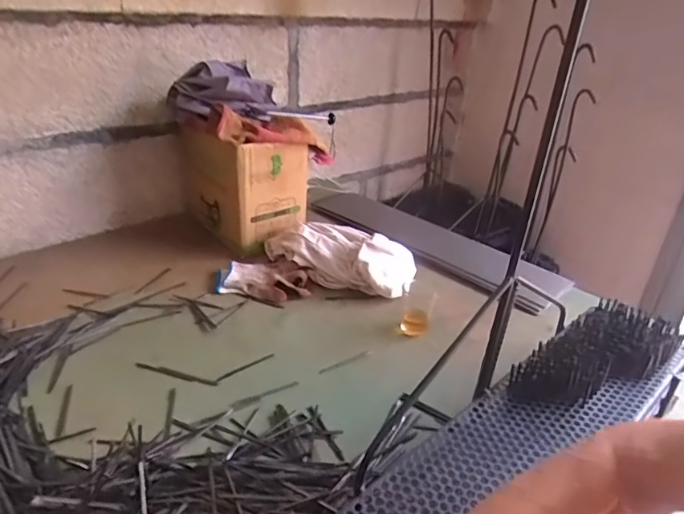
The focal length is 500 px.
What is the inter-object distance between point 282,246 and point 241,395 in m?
0.345

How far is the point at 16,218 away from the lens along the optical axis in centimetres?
97.0

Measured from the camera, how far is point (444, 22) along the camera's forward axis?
1615 mm

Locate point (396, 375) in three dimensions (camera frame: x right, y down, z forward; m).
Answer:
(0.082, 0.177, 0.743)

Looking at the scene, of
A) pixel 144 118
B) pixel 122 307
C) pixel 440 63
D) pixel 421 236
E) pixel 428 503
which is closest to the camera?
pixel 428 503

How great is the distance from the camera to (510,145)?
1408mm

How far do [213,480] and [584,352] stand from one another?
18.48 inches

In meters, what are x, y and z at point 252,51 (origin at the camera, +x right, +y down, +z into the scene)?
(-0.210, -0.480, 1.160)

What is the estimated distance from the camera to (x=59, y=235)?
1036 millimetres

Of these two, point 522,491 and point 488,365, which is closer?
point 522,491

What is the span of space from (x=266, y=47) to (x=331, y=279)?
24.11 inches

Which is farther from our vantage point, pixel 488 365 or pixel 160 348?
pixel 160 348

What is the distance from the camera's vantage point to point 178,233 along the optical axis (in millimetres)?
1088

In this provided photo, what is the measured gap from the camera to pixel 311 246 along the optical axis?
0.958m

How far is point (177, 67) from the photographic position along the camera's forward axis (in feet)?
3.552

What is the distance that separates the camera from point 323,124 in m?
1.245

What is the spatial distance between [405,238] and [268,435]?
750 millimetres

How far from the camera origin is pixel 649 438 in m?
0.351

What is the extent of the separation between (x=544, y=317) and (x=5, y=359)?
87.8 cm

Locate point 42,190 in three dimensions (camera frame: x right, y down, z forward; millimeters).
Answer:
(-590, -130, 975)

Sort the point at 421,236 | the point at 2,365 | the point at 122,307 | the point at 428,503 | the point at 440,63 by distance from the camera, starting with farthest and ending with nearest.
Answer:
the point at 440,63
the point at 421,236
the point at 122,307
the point at 2,365
the point at 428,503

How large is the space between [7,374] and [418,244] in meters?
0.901

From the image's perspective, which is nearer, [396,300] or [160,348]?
[160,348]
